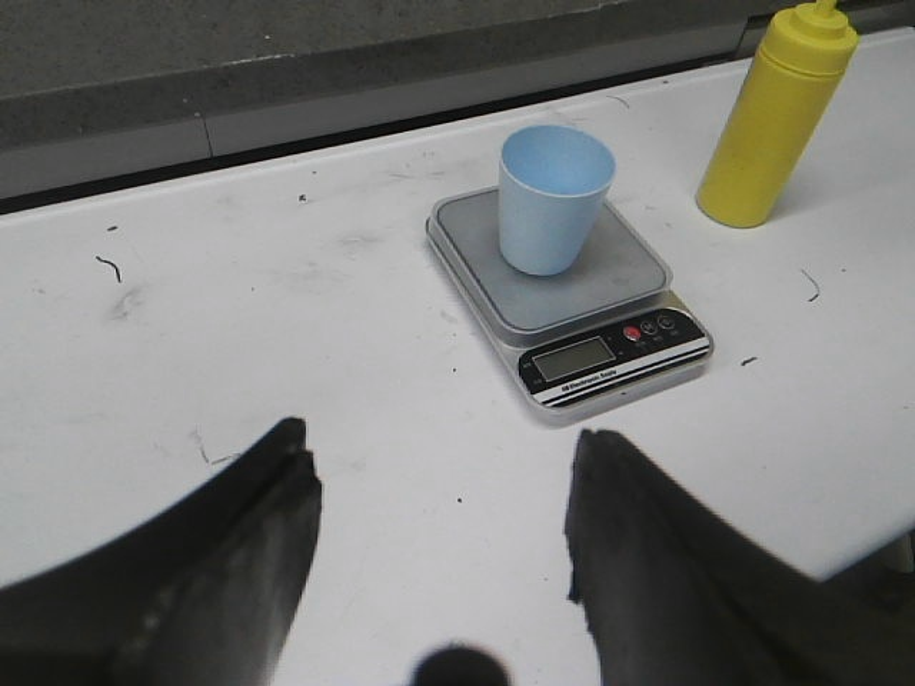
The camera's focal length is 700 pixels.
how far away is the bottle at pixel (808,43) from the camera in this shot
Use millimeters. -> 487 millimeters
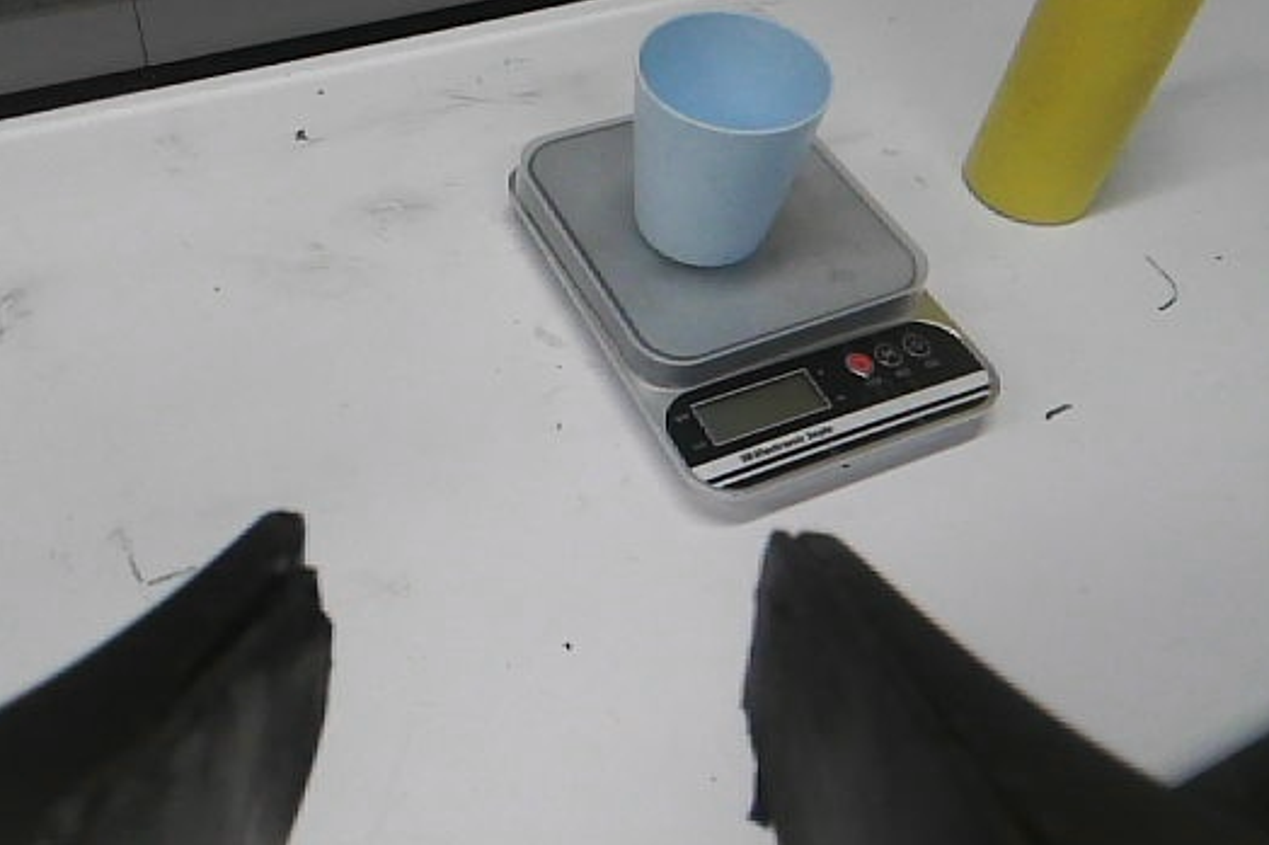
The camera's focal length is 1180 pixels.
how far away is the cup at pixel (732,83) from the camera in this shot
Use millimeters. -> 483 millimeters
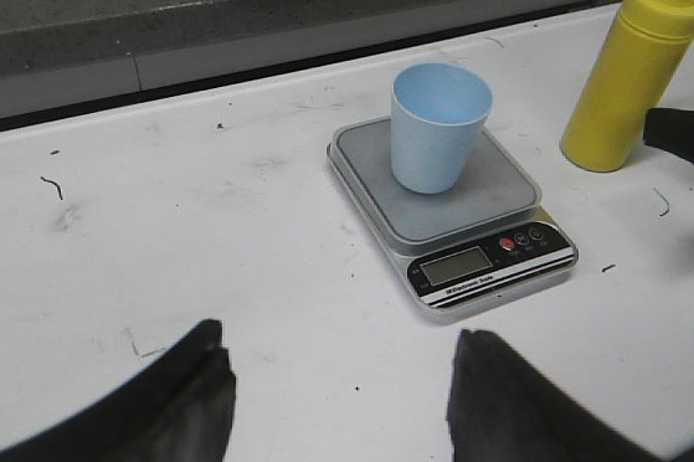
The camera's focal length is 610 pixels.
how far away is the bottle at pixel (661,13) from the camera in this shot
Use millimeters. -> 469 millimeters
